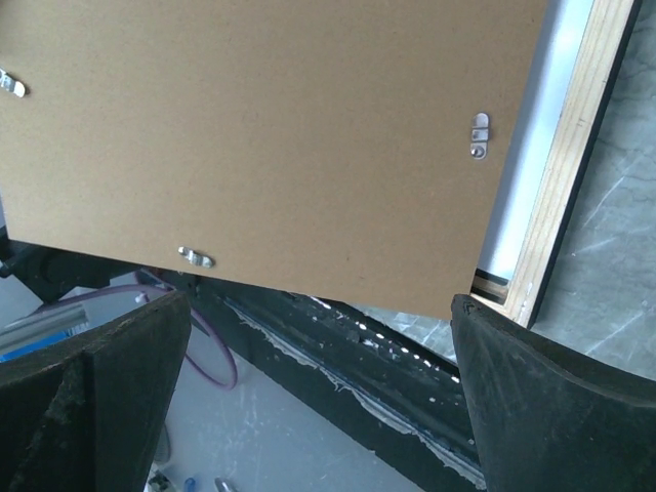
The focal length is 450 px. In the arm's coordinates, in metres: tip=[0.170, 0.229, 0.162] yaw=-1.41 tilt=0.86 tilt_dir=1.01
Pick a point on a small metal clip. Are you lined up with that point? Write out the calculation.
Small metal clip: at (9, 82)
Going straight down, the gripper lands at: (486, 216)
Offset right in the image ≈ -0.223 m
Offset up in the image ≈ 0.072 m
Image right, in the arm's axes = (cos(yaw), sin(yaw)) = (cos(-1.41), sin(-1.41)) = (0.160, -0.987)
Image up, in the arm's axes = (-sin(yaw), cos(yaw)) = (0.987, 0.160)
Move = offset right × image right + offset up × image up = -0.223 × (0.160, -0.987) + 0.072 × (0.987, 0.160) = (0.035, 0.232) m
Goal = tip + move = (0.170, 0.229) + (0.035, 0.232) = (0.205, 0.461) m
Distance to move = √(0.035² + 0.232²) = 0.235 m
Lined up (within 0.02 m)? 0.235 ≥ 0.02, so no
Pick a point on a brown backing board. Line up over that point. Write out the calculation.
Brown backing board: at (236, 128)
Going straight down, the gripper lands at: (486, 216)
Offset right in the image ≈ -0.114 m
Offset up in the image ≈ 0.046 m
Image right, in the arm's axes = (cos(yaw), sin(yaw)) = (cos(-1.41), sin(-1.41)) = (0.160, -0.987)
Image up, in the arm's axes = (-sin(yaw), cos(yaw)) = (0.987, 0.160)
Move = offset right × image right + offset up × image up = -0.114 × (0.160, -0.987) + 0.046 × (0.987, 0.160) = (0.027, 0.120) m
Goal = tip + move = (0.170, 0.229) + (0.027, 0.120) = (0.197, 0.349) m
Distance to move = √(0.027² + 0.120²) = 0.123 m
Lined up before moving (within 0.02 m)? 0.123 ≥ 0.02, so no
